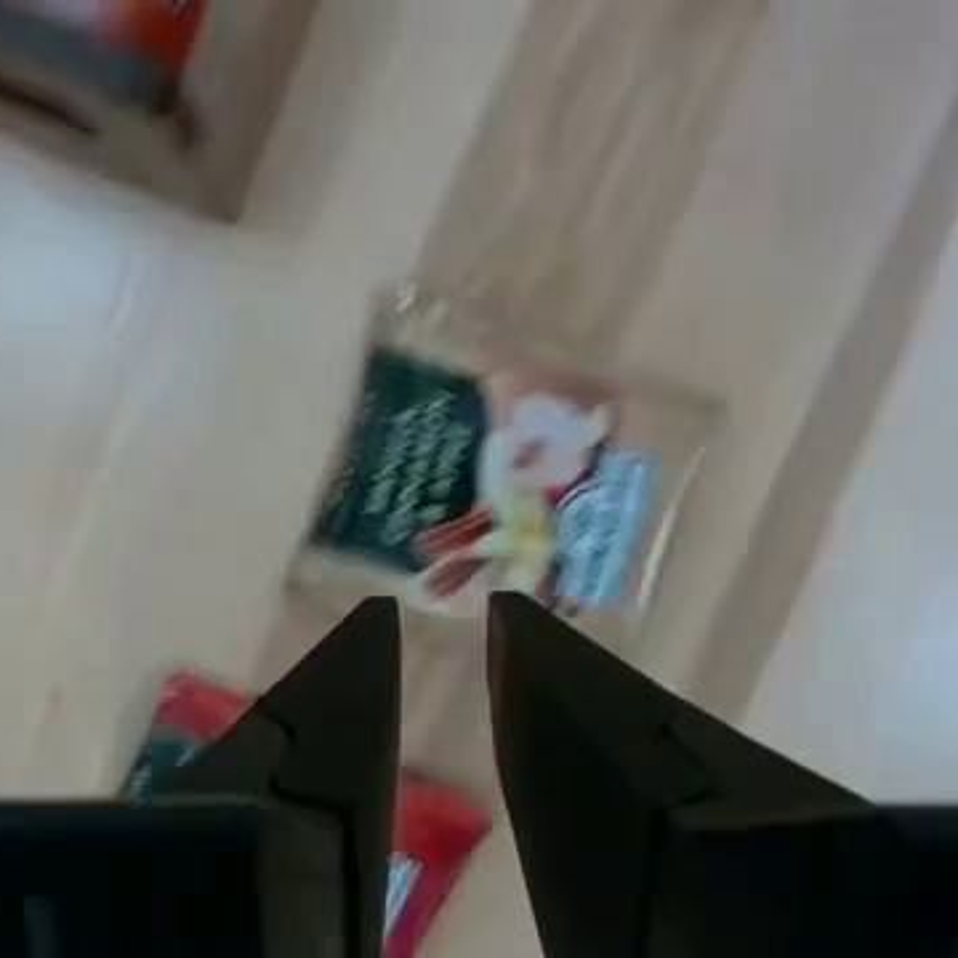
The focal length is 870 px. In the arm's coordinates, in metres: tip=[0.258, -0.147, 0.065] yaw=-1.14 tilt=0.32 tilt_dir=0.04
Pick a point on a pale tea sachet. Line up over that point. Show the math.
Pale tea sachet: at (498, 493)
Going straight down, the gripper lands at: (377, 561)
Offset right in the image ≈ 0.025 m
Offset up in the image ≈ 0.015 m
Image right, in the arm's axes = (cos(yaw), sin(yaw)) = (cos(-1.14), sin(-1.14)) = (0.418, -0.909)
Image up, in the arm's axes = (-sin(yaw), cos(yaw)) = (0.909, 0.418)
Move = offset right * image right + offset up * image up = 0.025 * (0.418, -0.909) + 0.015 * (0.909, 0.418) = (0.024, -0.016) m
Target = tip + move = (0.258, -0.147) + (0.024, -0.016) = (0.282, -0.163) m
Length of the move = sqrt(0.024^2 + (-0.016)^2) = 0.029 m
Lined up to begin with (within 0.02 m)? 0.029 >= 0.02, so no
